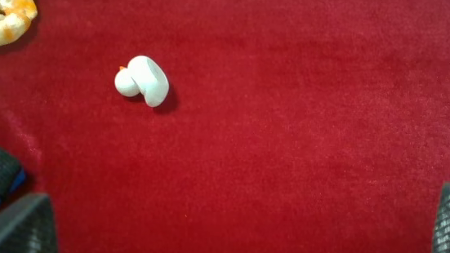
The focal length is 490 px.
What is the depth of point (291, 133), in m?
0.480
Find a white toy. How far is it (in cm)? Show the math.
Pixel: (143, 77)
Opposite edges: (120, 68), (167, 92)
Size in pixels = √((167 - 120)² + (92 - 68)²) = 53 px
True size ≈ 5.3 cm
Distance = focal length · true size / size in pixels = 490 · 5.3 / 53 = 49.0 cm
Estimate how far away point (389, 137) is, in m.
0.486
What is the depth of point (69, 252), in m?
0.386
